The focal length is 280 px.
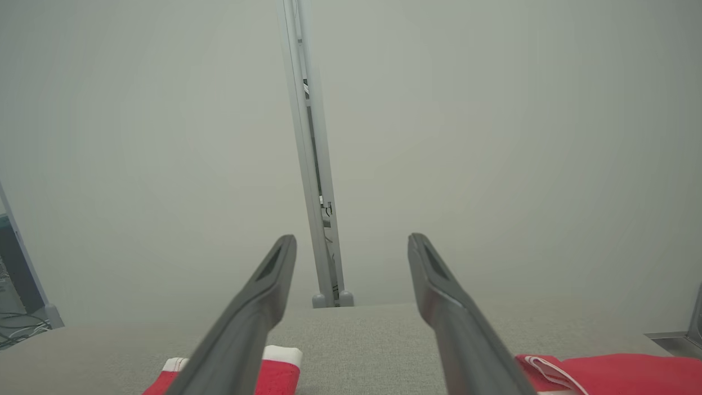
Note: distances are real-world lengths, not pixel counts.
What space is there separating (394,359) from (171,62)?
0.71 meters

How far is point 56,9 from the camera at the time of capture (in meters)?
0.58

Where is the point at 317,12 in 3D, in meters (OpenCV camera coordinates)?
(-0.066, -0.362, 0.531)

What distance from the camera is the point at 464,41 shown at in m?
0.52

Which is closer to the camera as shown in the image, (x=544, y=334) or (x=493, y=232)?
(x=544, y=334)

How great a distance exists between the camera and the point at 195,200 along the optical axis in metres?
0.69

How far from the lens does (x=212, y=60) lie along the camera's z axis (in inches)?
22.90

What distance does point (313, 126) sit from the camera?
0.60m

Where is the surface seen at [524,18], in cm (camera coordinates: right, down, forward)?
(31.5, -32.4, 49.2)

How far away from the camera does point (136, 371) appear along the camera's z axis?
0.37 m

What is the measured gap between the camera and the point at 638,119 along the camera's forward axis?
51.9 cm

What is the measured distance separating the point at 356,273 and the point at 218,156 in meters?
0.44

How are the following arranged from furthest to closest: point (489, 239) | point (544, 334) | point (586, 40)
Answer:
point (489, 239) → point (586, 40) → point (544, 334)

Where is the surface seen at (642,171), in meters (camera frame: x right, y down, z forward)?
(0.590, -0.053, 0.546)

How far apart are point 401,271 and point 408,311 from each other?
0.796ft

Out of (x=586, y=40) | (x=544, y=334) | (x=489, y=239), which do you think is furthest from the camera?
(x=489, y=239)

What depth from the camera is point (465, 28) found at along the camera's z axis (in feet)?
1.67

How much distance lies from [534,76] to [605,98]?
0.14 metres

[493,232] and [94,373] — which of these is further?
[493,232]

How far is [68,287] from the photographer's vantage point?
810mm

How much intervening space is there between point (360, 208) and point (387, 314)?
269 mm

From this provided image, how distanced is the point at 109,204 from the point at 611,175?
3.915 ft

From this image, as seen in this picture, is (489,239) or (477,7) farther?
(489,239)
